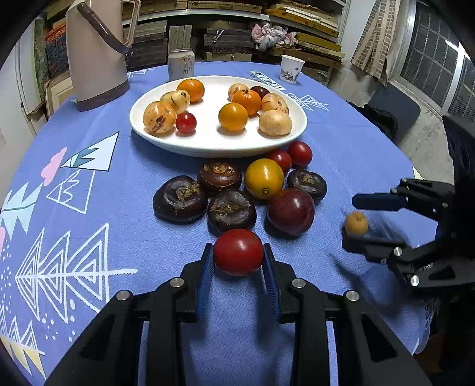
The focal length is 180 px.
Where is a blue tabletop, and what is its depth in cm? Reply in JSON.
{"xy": [89, 237], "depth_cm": 12.9}
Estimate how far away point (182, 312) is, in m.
0.063
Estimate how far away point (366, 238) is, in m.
0.114
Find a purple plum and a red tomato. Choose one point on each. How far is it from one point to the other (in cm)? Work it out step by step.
Purple plum: at (291, 211), depth ~ 13.2 cm
Red tomato: at (238, 251), depth ~ 10.5 cm
Gap in the image plane ~ 4.5 cm
Depth gap = 13.2 - 10.5 = 2.7 cm
Straight-line distance = sqrt(gap in the image plane**2 + depth gap**2) = sqrt(4.5**2 + 2.7**2) = 5.2 cm
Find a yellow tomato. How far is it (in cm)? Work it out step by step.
Location: (263, 178)
Edge pixels: (247, 190), (280, 167)
Span in pixels = sqrt((280 - 247)**2 + (190 - 167)**2) = 40 px
Physical span ~ 3.7 cm
Depth = focal length * physical span / span in pixels = 180 * 3.7 / 40 = 16.6 cm
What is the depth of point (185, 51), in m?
0.298
